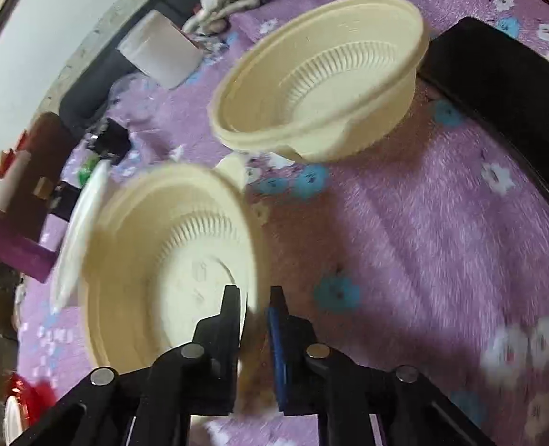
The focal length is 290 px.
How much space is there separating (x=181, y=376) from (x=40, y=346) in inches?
18.70

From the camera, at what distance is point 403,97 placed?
0.127 meters

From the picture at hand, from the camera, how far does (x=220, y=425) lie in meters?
0.140

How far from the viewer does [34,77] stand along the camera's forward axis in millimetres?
1232

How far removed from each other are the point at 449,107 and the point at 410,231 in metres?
0.078

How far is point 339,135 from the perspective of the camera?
123 millimetres

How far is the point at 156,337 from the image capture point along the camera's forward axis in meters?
0.180

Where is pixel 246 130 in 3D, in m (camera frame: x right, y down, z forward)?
(-0.018, -0.061, 0.187)

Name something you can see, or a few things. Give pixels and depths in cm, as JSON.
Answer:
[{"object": "cream ribbed bowl", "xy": [167, 265], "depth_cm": 19.5}]

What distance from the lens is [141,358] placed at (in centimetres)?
16.9

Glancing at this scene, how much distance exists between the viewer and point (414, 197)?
0.136m

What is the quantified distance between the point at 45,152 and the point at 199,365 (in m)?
1.922

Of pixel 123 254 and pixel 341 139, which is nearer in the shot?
pixel 341 139

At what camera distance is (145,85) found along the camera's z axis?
46.3 centimetres

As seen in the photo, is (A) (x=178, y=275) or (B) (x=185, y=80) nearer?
(A) (x=178, y=275)

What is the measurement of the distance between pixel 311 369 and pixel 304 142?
0.097 m

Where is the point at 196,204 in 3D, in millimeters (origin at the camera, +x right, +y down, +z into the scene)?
(-48, -11, 177)

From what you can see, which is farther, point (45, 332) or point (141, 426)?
point (45, 332)
